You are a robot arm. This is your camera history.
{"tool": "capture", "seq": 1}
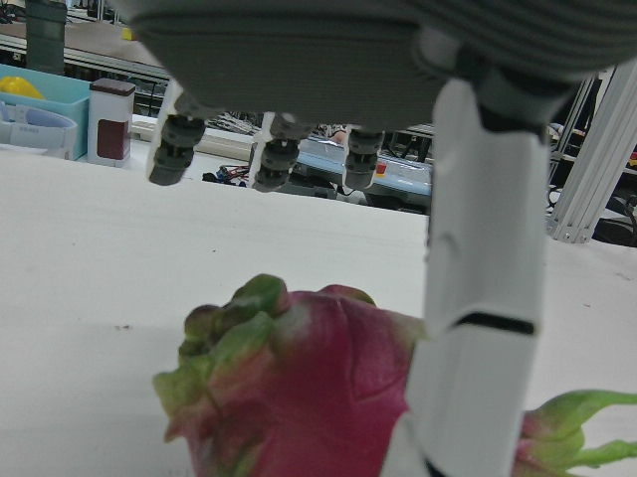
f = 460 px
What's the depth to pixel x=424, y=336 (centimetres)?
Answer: Pixel x=424, y=336 sits 7.2 centimetres from the camera.
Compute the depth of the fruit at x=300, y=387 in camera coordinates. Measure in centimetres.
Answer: From the viewpoint of this photo, the fruit at x=300, y=387 is 14.0 centimetres away.
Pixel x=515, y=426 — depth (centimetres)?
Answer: The z-distance from the camera to pixel x=515, y=426 is 6.7 centimetres.
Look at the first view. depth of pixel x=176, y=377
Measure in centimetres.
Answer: The z-distance from the camera to pixel x=176, y=377 is 15.2 centimetres.
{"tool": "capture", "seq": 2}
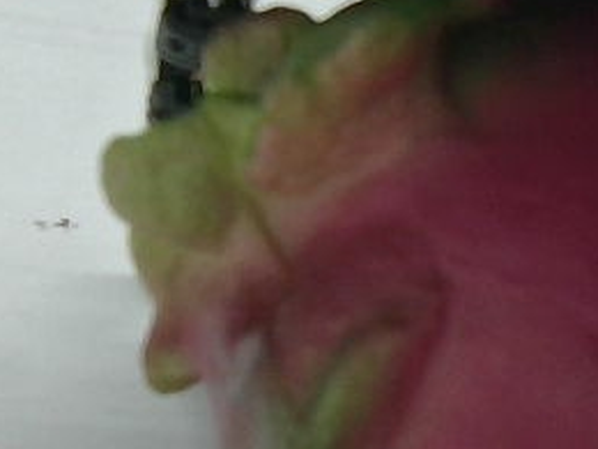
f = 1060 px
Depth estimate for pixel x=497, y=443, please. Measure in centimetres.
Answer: From the lens, pixel x=497, y=443 is about 9.0 centimetres away.
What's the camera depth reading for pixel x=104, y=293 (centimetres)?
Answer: The distance from the camera to pixel x=104, y=293 comes out to 26.2 centimetres.
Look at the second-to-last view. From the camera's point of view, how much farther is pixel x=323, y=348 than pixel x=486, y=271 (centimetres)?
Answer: Pixel x=323, y=348 is farther from the camera than pixel x=486, y=271 by 7.9 centimetres.
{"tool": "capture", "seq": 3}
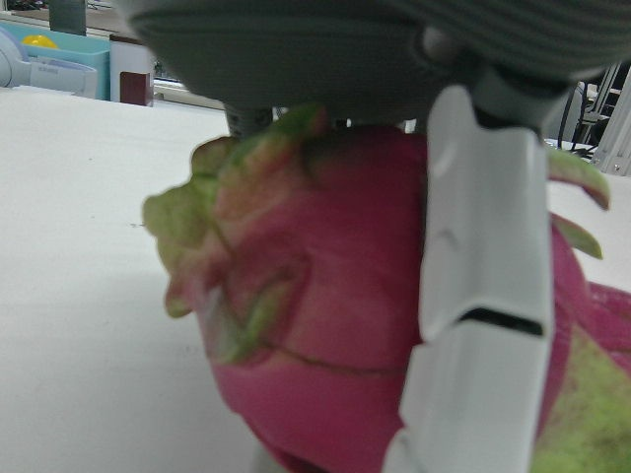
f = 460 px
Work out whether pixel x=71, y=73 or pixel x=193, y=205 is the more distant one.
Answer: Of pixel x=71, y=73 and pixel x=193, y=205, the one with the larger depth is pixel x=71, y=73.
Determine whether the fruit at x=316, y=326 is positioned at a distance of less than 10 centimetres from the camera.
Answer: yes
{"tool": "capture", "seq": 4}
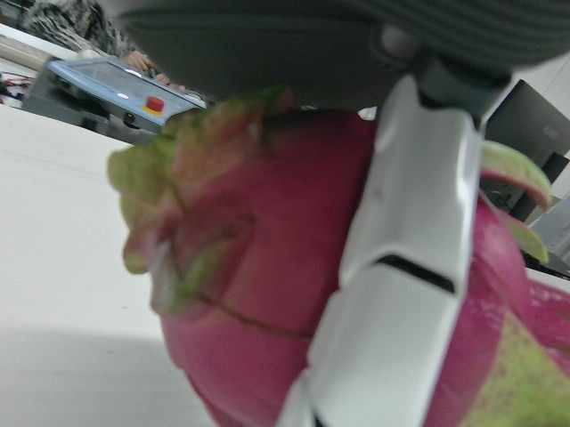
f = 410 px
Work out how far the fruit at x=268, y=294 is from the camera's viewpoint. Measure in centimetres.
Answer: Measured from the camera, the fruit at x=268, y=294 is 8.3 centimetres away.
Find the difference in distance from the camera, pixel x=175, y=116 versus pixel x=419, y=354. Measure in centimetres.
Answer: Pixel x=175, y=116 is more remote from the camera than pixel x=419, y=354 by 4.2 centimetres.
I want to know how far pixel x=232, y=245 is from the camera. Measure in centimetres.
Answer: The distance from the camera to pixel x=232, y=245 is 8.8 centimetres.
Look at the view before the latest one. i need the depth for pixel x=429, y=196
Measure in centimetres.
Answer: From where the picture was taken, pixel x=429, y=196 is about 7.7 centimetres away.
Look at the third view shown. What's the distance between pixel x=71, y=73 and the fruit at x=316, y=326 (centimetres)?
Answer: Pixel x=71, y=73 and the fruit at x=316, y=326 sit about 60.3 centimetres from each other.
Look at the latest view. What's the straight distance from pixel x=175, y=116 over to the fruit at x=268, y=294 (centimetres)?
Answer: A string stretched from pixel x=175, y=116 to the fruit at x=268, y=294 would measure 5.4 centimetres.
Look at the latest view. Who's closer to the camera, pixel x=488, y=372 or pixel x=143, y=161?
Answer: Checking pixel x=488, y=372 against pixel x=143, y=161, the one with less depth is pixel x=488, y=372.
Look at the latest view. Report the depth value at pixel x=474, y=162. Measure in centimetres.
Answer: Pixel x=474, y=162 has a depth from the camera of 7.2 centimetres.
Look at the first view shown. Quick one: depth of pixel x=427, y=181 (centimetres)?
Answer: Looking through the camera, pixel x=427, y=181 is about 80.2 centimetres away.
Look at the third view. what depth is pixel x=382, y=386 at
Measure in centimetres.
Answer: Relative to the camera, pixel x=382, y=386 sits at a depth of 8.4 centimetres.
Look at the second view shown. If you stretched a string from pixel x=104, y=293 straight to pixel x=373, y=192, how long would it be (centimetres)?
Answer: The distance separating pixel x=104, y=293 and pixel x=373, y=192 is roughly 16.8 centimetres.
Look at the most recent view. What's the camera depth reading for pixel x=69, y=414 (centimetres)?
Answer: The z-distance from the camera to pixel x=69, y=414 is 23.2 centimetres.
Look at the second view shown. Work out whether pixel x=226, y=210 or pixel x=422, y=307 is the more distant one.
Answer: Ranking pixel x=226, y=210 and pixel x=422, y=307 by depth, the farther comes out as pixel x=226, y=210.
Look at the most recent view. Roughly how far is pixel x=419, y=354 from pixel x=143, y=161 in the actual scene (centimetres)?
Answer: The estimated distance from pixel x=143, y=161 to pixel x=419, y=354 is 7.7 centimetres.
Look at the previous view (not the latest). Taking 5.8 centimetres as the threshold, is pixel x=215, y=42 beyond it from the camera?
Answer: yes
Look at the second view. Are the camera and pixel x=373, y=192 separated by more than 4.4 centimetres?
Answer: yes
